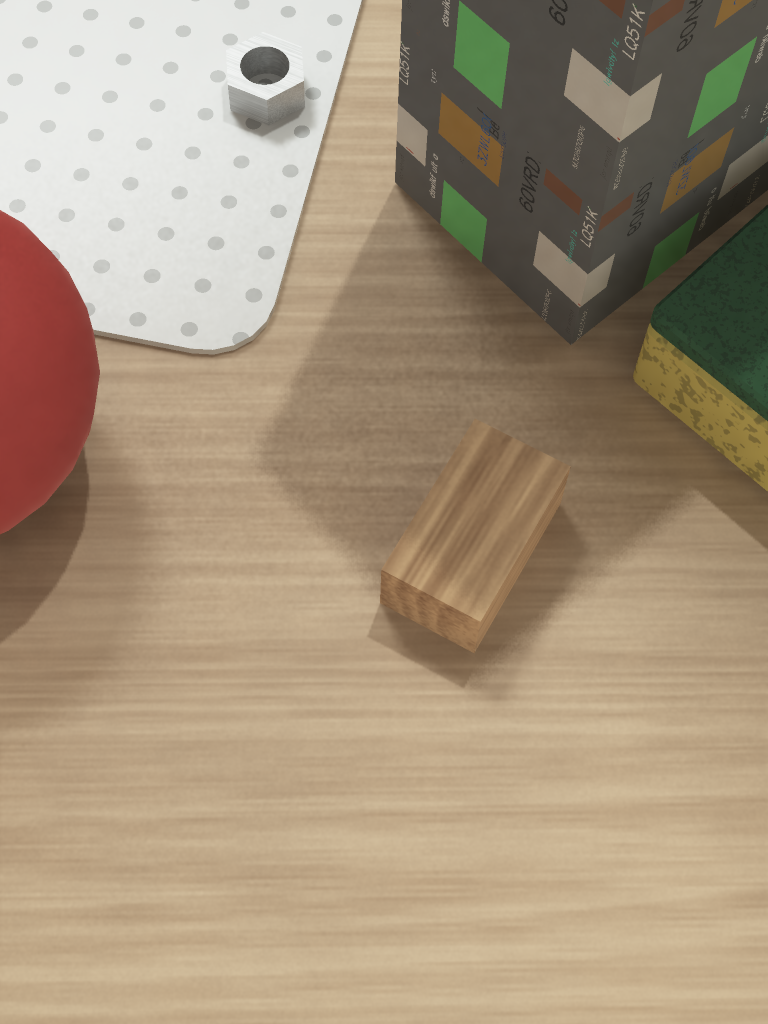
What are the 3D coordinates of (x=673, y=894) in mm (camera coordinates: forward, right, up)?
(324, 59, -79)

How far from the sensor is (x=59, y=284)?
322 millimetres

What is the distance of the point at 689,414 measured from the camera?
1.199 ft

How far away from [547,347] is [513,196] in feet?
0.133

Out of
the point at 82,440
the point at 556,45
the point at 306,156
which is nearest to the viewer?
the point at 556,45

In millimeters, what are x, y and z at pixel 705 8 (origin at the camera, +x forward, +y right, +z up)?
(294, 60, 94)

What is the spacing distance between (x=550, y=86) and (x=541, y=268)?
0.189 ft

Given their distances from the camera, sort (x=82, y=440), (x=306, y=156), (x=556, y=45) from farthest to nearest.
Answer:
(x=306, y=156) > (x=82, y=440) > (x=556, y=45)

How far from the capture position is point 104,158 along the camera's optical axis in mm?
399

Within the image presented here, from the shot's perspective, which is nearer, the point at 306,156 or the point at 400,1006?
the point at 400,1006

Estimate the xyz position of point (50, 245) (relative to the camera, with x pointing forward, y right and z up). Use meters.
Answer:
(0.388, -0.082, 0.065)

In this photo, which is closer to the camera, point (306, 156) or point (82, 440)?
point (82, 440)

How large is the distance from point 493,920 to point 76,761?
93mm

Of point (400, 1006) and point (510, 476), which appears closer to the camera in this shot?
point (400, 1006)

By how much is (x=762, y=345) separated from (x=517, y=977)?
14.4 centimetres

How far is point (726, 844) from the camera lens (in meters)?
0.329

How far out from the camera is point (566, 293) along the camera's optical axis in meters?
0.366

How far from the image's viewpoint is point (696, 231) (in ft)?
1.262

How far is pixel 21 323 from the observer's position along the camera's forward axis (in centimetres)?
30.8

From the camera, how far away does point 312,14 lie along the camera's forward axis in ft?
1.382

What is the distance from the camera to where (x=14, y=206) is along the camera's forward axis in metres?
0.393

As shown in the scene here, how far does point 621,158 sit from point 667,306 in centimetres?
4.3
